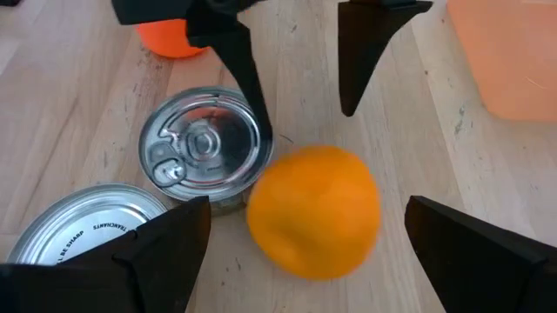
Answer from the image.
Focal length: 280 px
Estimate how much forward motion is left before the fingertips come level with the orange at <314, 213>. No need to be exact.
0.02m
